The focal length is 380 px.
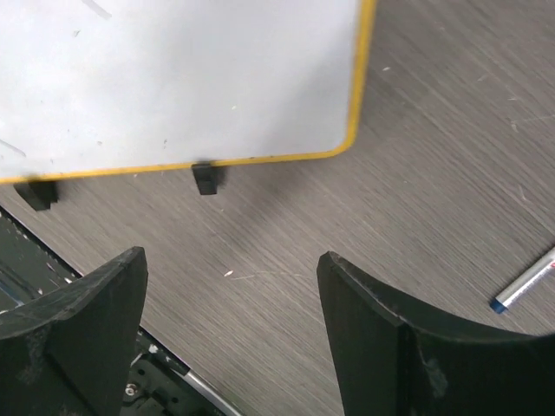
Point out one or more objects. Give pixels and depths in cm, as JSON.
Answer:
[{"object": "blue-capped marker", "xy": [552, 264], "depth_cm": 28.7}, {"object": "board", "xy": [136, 78], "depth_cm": 19.3}]

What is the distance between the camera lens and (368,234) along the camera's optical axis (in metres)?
0.297

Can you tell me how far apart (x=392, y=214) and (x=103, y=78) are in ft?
0.714

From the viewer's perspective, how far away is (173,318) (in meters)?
0.324

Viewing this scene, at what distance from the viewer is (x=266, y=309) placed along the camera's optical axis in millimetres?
316

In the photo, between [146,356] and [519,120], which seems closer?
[519,120]

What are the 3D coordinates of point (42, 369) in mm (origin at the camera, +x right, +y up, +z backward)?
(-44, -30, -65)

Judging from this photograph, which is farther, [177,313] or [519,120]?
[177,313]

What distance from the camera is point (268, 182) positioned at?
0.291m

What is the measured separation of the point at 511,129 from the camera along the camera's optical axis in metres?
0.274

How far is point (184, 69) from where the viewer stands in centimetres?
19.0

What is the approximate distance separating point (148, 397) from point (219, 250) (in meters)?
0.161

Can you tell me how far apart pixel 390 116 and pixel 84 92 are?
20.2 cm

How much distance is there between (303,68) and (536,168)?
193 mm

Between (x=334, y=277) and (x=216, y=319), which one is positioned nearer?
(x=334, y=277)

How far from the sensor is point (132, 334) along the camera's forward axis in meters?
0.124

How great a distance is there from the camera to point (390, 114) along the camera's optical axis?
276 millimetres

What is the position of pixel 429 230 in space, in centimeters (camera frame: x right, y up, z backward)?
(11.3, -1.7, -29.3)
